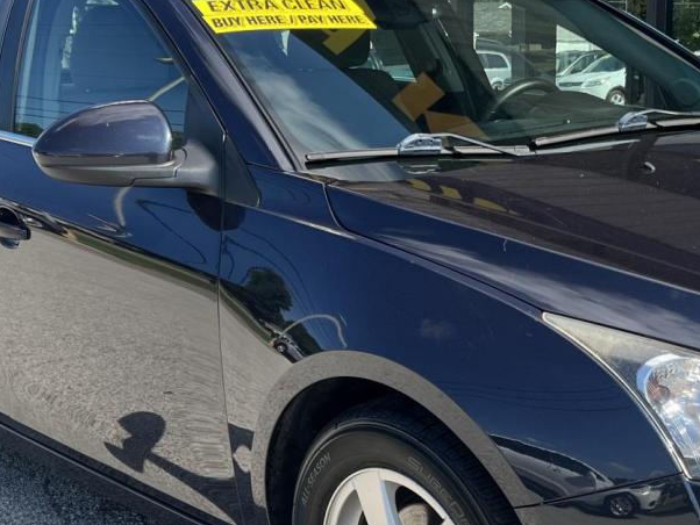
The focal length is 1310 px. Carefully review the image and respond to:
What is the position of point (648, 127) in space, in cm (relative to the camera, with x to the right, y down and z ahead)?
(76, -35, 335)

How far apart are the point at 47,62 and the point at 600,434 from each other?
221 centimetres

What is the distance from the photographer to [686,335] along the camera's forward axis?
82.4 inches

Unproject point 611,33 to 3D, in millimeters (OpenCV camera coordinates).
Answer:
(782, -688, 3954)

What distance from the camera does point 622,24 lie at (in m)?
4.04

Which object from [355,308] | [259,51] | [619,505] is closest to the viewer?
[619,505]

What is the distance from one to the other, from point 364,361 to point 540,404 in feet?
1.40

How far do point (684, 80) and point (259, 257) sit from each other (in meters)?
1.61

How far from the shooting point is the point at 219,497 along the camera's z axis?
9.87 feet

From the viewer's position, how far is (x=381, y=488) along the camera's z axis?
2548mm

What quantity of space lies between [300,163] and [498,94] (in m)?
0.71

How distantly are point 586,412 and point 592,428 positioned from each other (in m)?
0.03

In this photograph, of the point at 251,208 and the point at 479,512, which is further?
the point at 251,208

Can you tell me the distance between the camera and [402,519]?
2.54m

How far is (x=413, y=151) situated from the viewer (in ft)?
9.65

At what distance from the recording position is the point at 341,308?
2555mm

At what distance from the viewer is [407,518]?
2531 mm

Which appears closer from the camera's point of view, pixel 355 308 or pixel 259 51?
pixel 355 308

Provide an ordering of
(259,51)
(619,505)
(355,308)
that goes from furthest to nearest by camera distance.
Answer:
(259,51), (355,308), (619,505)

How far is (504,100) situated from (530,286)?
1141 millimetres

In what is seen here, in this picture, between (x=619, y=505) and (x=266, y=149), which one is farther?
(x=266, y=149)

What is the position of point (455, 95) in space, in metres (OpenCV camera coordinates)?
(0.26, -0.40, 3.25)

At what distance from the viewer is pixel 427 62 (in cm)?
330
